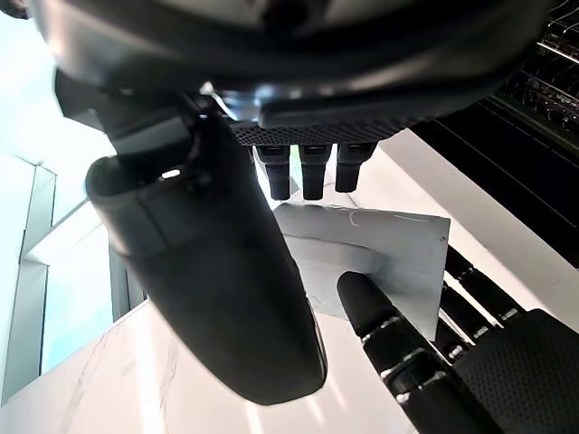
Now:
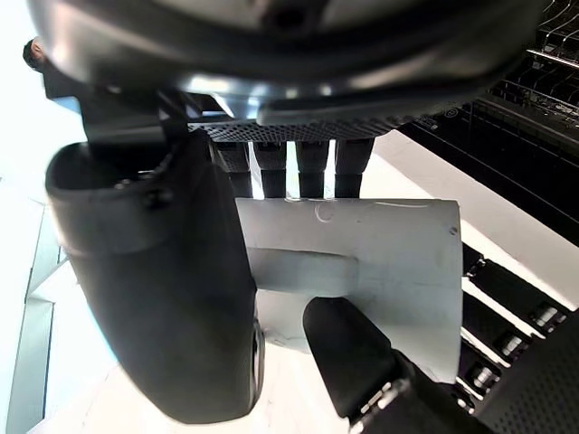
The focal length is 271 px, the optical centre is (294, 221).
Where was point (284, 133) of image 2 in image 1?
on the gripper
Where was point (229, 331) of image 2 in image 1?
on the gripper
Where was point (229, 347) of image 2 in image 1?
on the gripper
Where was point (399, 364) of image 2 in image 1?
moved
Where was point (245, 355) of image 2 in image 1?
on the gripper
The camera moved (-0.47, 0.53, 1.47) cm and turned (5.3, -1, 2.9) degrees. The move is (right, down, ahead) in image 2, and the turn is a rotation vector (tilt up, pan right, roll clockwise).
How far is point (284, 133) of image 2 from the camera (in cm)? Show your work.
Match in image 1: it moves with the camera, so can't triangulate
Estimated depth ≈ 8.0 cm
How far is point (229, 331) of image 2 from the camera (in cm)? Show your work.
Match in image 1: it moves with the camera, so can't triangulate
Estimated depth ≈ 6.2 cm
